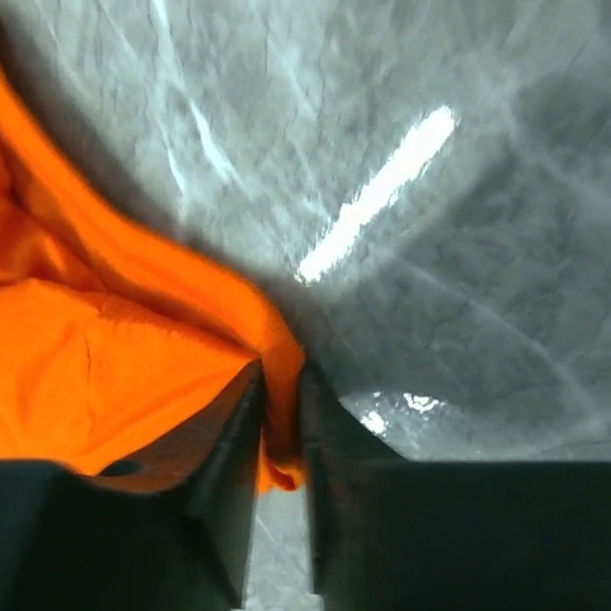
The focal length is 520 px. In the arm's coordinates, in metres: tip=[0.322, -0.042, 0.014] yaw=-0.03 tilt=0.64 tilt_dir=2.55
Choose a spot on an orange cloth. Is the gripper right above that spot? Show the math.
Orange cloth: pixel (68, 335)
Going straight down, the gripper lands at: (281, 374)
Offset right in the image ~ -0.081 m
Offset up in the image ~ -0.007 m (measured in the arm's xy plane; from this camera angle, the point appears above the landing spot)
Image right, in the arm's axes = (cos(yaw), sin(yaw)) = (cos(-0.03), sin(-0.03)) = (1.000, -0.030)
Image up, in the arm's axes = (-sin(yaw), cos(yaw)) = (0.030, 1.000)
Move = offset right * image right + offset up * image up = -0.081 * (1.000, -0.030) + (-0.007) * (0.030, 1.000) = (-0.081, -0.005) m
New position = tip + move = (0.322, -0.042) + (-0.081, -0.005) = (0.241, -0.047) m
Length of the move = sqrt((-0.081)**2 + (-0.005)**2) = 0.081 m
Lined up (within 0.02 m)? 0.081 >= 0.02, so no
